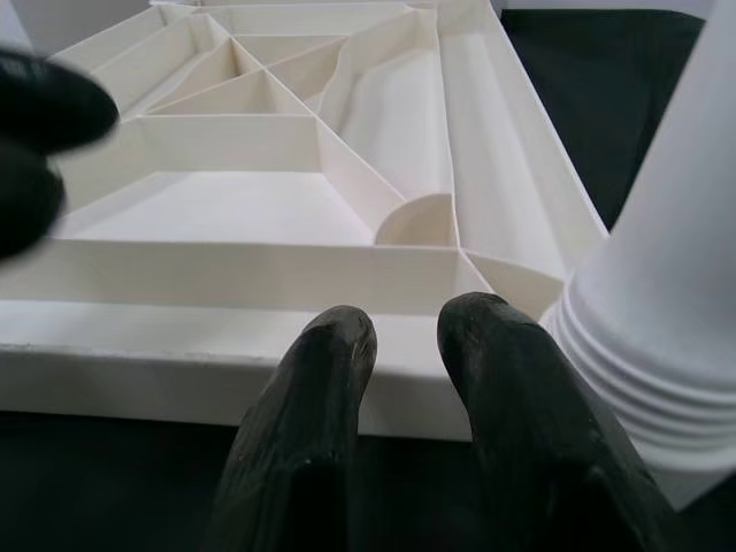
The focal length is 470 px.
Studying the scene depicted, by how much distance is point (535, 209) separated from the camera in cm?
20.6

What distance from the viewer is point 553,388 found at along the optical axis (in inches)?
2.58

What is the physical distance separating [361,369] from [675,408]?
0.206ft

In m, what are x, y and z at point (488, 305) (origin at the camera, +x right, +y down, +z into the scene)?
(0.023, 0.007, 0.090)

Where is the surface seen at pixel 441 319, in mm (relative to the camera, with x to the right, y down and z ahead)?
(16, 11, 103)

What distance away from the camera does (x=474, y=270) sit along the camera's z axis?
6.24 inches

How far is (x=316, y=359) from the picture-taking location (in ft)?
0.236

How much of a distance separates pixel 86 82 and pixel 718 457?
0.156m

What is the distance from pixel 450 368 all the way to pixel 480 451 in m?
0.021

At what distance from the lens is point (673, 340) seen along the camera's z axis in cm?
8.6

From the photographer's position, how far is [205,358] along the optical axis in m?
0.118

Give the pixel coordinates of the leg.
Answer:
[679, 288]

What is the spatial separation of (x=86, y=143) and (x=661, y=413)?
0.451 ft

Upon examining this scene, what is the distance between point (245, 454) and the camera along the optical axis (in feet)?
0.204

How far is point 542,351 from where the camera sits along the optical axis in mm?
69
